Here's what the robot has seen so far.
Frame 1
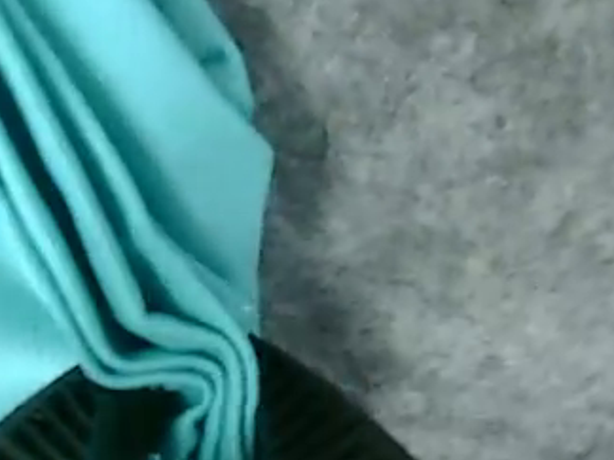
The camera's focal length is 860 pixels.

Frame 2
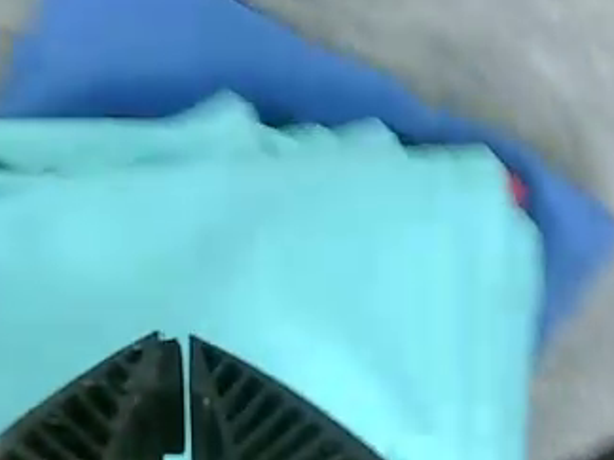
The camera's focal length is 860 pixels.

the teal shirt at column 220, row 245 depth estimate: 23.9 cm
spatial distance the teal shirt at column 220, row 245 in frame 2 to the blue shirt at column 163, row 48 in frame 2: 6.0 cm
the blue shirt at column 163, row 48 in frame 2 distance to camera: 24.7 cm
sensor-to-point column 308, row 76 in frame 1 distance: 11.2 cm
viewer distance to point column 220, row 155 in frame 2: 23.9 cm
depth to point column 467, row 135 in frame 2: 27.7 cm
